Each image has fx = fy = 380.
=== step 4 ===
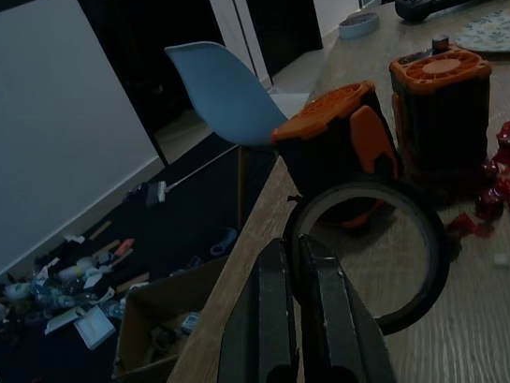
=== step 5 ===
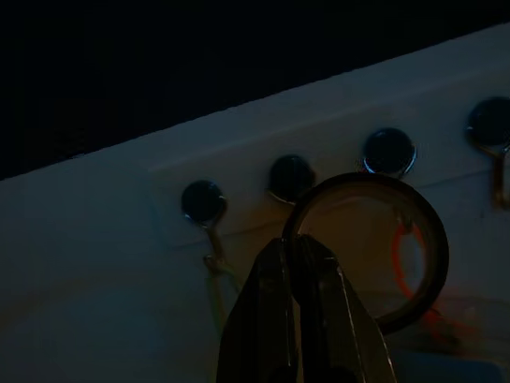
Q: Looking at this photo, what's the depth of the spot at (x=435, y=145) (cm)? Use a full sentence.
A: The spot at (x=435, y=145) lies at roughly 15.7 cm from the camera.
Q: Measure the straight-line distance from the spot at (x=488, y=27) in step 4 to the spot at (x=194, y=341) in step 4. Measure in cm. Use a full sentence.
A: The distance separating the spot at (x=488, y=27) in step 4 and the spot at (x=194, y=341) in step 4 is roughly 57.8 cm.
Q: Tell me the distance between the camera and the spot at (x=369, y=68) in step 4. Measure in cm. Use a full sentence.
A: The spot at (x=369, y=68) in step 4 is at a depth of 56.2 cm.
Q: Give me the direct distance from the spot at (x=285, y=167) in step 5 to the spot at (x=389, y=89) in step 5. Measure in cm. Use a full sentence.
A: Measured in 3D, the distance from the spot at (x=285, y=167) in step 5 to the spot at (x=389, y=89) in step 5 is 5.5 cm.
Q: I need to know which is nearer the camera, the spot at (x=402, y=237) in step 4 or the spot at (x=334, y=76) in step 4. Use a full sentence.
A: Between the spot at (x=402, y=237) in step 4 and the spot at (x=334, y=76) in step 4, the one more in the foreground is the spot at (x=402, y=237) in step 4.
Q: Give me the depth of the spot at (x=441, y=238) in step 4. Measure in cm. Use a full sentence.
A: Looking through the camera, the spot at (x=441, y=238) in step 4 is about 9.9 cm away.
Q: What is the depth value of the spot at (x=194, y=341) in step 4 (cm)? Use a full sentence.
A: The depth of the spot at (x=194, y=341) in step 4 is 25.4 cm.
